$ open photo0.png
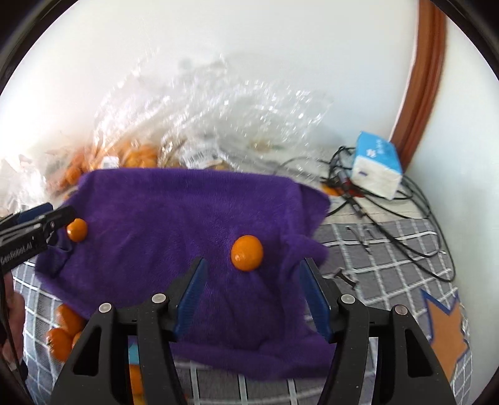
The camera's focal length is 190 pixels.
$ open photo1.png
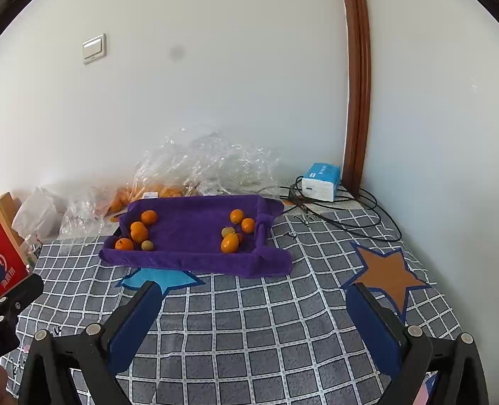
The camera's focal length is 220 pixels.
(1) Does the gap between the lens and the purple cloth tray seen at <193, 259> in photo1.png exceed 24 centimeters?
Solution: yep
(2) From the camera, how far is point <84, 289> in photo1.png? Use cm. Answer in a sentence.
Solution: The depth of point <84, 289> in photo1.png is 31.1 centimeters.
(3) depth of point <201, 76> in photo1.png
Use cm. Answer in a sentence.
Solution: In camera coordinates, point <201, 76> in photo1.png has a depth of 53.2 centimeters.
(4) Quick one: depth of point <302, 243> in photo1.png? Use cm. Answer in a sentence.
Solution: From the look of it, point <302, 243> in photo1.png is 41.2 centimeters from the camera.
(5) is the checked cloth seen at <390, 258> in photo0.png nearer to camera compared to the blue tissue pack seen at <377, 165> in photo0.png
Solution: yep
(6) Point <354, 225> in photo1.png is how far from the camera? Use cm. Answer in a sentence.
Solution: From the lens, point <354, 225> in photo1.png is about 46.2 centimeters away.
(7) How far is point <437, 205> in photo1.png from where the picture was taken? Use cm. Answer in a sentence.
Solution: The camera sees point <437, 205> in photo1.png at a depth of 34.4 centimeters.
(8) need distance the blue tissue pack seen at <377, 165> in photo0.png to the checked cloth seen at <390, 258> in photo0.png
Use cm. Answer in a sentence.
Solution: The checked cloth seen at <390, 258> in photo0.png lies at a distance from the blue tissue pack seen at <377, 165> in photo0.png of about 14.6 centimeters.
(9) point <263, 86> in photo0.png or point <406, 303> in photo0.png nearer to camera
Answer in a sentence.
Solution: Between point <263, 86> in photo0.png and point <406, 303> in photo0.png, the lens is nearest to point <406, 303> in photo0.png.
